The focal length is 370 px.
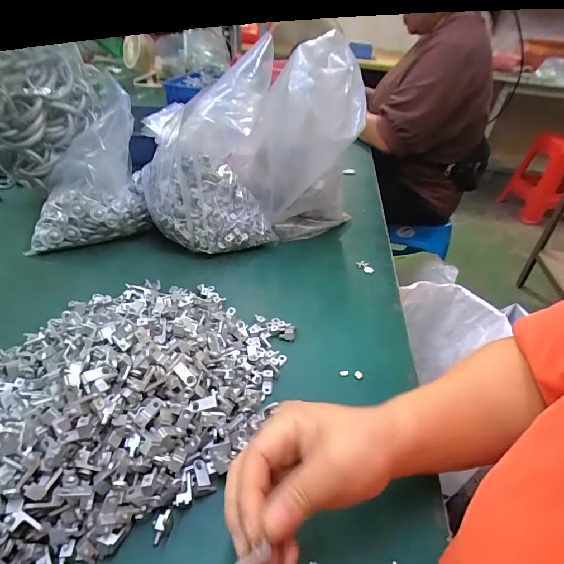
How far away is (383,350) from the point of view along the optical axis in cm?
41.6

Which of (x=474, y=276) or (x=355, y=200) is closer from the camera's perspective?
(x=355, y=200)

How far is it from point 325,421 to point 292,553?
0.073 meters

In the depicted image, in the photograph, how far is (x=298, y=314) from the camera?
45.9 cm

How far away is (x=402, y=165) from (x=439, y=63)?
270 mm

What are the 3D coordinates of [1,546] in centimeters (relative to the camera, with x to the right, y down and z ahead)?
(-17.7, 16.7, 23.6)

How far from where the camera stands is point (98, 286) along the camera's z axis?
493mm

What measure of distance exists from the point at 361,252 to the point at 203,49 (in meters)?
1.370

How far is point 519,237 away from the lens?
1916 mm

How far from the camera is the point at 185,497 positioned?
278 millimetres

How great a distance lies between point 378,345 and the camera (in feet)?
1.385

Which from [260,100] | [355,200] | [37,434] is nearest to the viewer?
[37,434]

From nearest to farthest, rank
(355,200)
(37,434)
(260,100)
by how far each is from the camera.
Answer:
(37,434), (260,100), (355,200)

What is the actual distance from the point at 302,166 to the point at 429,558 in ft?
1.519

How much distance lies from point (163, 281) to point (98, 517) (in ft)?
0.975

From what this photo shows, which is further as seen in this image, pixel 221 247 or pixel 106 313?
pixel 221 247

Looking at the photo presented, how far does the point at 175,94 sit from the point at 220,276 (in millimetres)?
921

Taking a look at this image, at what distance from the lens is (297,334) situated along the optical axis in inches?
17.00

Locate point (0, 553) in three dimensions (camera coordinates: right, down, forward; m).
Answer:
(-0.177, 0.171, 0.234)

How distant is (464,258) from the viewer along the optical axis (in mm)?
1742

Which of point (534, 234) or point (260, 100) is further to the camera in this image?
point (534, 234)

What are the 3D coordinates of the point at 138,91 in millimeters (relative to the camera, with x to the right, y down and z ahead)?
(-564, -750, 1468)

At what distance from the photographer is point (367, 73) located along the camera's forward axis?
4.731 ft
